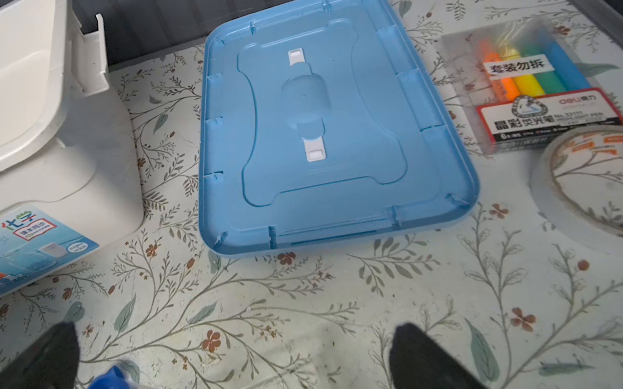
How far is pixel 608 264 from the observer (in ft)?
0.95

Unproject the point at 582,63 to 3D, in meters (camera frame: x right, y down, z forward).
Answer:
(0.247, -0.119, 0.372)

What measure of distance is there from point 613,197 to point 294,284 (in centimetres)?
24.5

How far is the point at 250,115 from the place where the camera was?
1.267ft

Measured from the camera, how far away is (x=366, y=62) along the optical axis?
15.75 inches

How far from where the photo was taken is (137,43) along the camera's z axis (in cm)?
49.3

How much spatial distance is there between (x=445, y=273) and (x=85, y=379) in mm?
309

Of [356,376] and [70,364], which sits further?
[356,376]

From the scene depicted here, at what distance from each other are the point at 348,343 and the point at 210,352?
10.9 cm

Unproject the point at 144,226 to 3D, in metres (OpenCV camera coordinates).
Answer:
(-0.179, 0.033, 0.340)

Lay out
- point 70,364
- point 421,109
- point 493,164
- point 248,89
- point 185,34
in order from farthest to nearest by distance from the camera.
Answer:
point 185,34 > point 248,89 > point 421,109 > point 493,164 > point 70,364

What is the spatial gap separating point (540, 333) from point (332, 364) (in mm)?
136

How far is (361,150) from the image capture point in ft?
1.14

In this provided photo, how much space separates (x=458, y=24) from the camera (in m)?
0.42

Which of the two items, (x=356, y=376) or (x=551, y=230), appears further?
(x=551, y=230)

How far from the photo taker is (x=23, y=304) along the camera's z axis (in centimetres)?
31.3

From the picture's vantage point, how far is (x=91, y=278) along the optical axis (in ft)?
1.05

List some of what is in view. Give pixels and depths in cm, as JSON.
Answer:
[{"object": "marker pack", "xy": [527, 79], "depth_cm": 35.0}]
